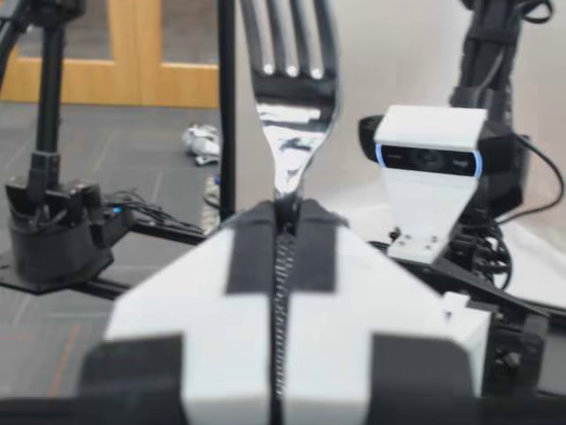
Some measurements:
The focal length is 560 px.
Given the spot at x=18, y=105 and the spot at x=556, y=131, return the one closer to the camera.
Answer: the spot at x=556, y=131
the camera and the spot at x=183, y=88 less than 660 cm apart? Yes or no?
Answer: yes
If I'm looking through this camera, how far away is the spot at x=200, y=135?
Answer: 303 cm
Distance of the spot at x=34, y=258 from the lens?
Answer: 73 cm
